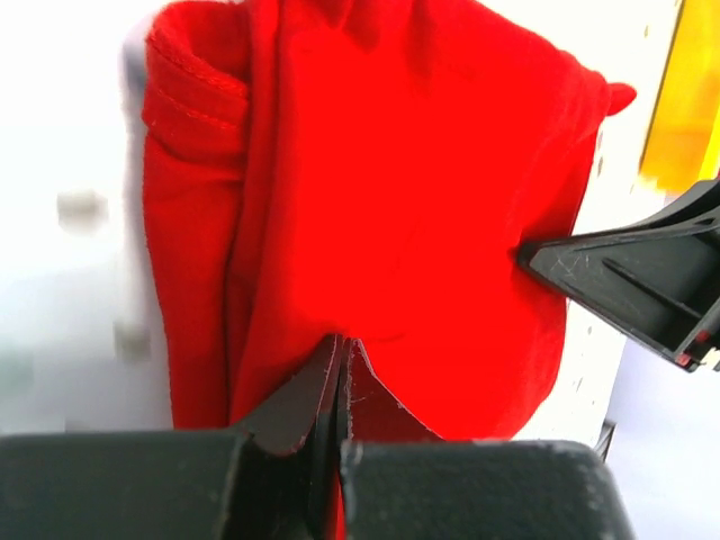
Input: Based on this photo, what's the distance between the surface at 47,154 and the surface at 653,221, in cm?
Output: 25.9 cm
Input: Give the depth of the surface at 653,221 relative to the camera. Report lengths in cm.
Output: 23.0 cm
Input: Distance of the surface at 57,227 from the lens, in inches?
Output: 3.7 in
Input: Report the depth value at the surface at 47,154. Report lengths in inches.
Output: 3.5 in
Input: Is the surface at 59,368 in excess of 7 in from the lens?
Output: no
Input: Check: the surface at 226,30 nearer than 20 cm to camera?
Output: yes
